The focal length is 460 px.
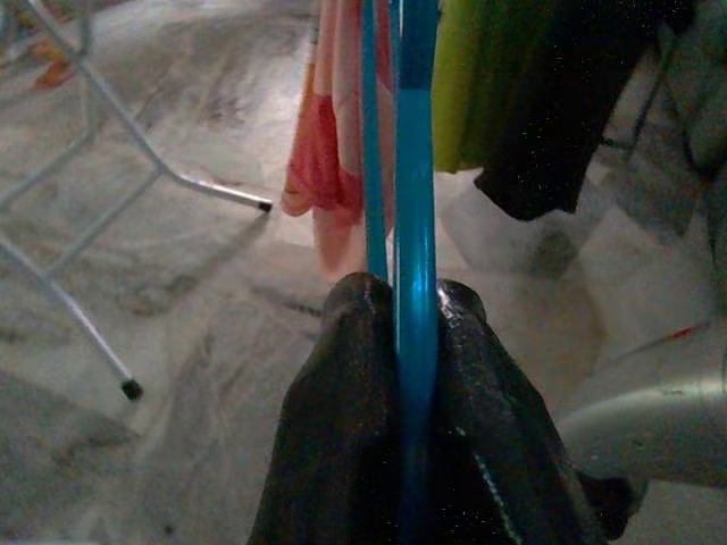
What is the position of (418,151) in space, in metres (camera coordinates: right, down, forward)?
(0.009, -0.021, 0.078)

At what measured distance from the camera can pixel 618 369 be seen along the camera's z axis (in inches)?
13.02

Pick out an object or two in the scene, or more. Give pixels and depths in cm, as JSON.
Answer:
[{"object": "blue bar", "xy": [414, 170], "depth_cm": 7.7}]

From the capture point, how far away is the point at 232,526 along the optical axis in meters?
0.666

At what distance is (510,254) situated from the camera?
102.0 centimetres

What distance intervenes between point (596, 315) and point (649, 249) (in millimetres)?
271

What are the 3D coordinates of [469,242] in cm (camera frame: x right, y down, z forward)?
(23.3, -6.7, 103.4)

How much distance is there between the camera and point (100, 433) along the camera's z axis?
74.0 centimetres

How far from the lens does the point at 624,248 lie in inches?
41.58

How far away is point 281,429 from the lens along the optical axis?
0.195 feet

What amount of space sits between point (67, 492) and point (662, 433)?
782 mm

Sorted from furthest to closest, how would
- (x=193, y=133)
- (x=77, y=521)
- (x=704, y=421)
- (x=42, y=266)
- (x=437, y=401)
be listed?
(x=193, y=133) > (x=42, y=266) > (x=77, y=521) > (x=704, y=421) > (x=437, y=401)

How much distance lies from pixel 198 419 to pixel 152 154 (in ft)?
1.732

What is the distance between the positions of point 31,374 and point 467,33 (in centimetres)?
95.3

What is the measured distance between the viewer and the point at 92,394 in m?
0.780

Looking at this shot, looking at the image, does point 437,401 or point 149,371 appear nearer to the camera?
point 437,401

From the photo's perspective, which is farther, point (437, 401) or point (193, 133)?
point (193, 133)

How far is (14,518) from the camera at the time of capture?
65.9cm
